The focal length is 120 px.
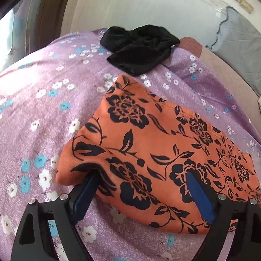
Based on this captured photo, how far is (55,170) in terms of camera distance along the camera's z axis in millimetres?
129

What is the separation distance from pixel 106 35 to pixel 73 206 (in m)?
0.47

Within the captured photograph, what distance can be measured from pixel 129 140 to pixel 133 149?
0.01 m

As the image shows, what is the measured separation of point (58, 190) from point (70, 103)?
15.3 cm

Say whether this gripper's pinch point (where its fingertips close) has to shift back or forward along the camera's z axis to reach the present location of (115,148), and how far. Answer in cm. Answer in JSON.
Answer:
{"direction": "forward", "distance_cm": 2.4}

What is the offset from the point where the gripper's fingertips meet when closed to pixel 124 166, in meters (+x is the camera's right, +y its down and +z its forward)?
(-0.018, -0.004, 0.004)

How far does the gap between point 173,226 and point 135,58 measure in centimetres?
42.5

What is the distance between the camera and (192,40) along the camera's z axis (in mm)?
435

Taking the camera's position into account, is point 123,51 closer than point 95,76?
No

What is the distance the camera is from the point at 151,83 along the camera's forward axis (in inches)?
13.21

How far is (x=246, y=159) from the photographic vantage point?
0.26m

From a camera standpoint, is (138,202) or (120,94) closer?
(138,202)

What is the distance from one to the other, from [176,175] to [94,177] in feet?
0.38

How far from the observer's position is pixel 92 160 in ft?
0.33

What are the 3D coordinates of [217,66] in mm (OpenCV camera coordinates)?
(351, -278, 368)

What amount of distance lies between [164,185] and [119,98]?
0.514ft

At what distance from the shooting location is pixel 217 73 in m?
0.36

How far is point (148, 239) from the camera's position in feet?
0.36

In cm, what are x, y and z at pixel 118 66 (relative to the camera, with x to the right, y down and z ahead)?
(-3.8, -19.1, 33.4)

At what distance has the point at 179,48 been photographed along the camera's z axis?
395mm

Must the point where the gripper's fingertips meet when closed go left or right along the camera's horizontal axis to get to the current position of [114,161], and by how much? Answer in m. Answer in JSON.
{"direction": "left", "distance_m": 0.027}

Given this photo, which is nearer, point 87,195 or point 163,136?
point 87,195

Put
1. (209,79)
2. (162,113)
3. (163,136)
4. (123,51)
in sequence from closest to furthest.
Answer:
(163,136) < (162,113) < (123,51) < (209,79)

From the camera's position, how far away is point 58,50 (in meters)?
0.33

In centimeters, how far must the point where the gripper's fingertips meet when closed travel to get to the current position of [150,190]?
3.1

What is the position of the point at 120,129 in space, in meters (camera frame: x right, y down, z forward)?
(-0.014, -0.001, 0.168)

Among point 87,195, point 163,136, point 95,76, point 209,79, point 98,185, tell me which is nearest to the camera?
point 87,195
